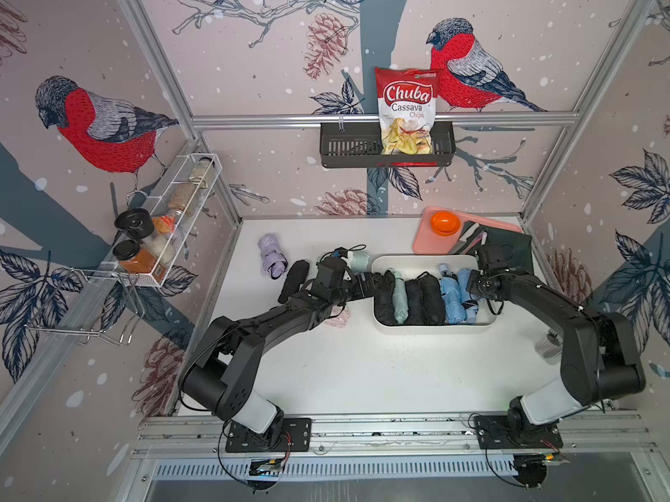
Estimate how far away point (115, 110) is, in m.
0.702
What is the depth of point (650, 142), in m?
0.718
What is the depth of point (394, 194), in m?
1.211
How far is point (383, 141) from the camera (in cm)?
89.9
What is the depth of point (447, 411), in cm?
78.6
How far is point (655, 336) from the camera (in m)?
0.726
